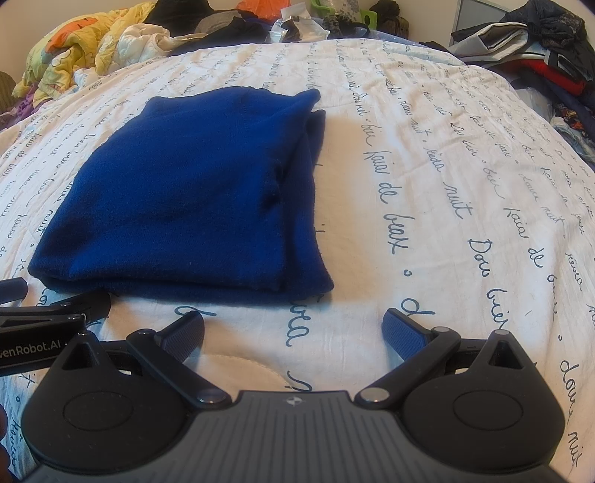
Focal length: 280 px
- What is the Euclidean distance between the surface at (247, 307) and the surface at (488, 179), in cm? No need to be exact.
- 26 centimeters
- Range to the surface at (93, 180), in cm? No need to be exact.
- 18 centimeters
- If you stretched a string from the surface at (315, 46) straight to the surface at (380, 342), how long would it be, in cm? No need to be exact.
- 71 centimeters
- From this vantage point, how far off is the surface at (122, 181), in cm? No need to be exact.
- 18 centimeters
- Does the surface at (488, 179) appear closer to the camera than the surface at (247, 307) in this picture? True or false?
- False
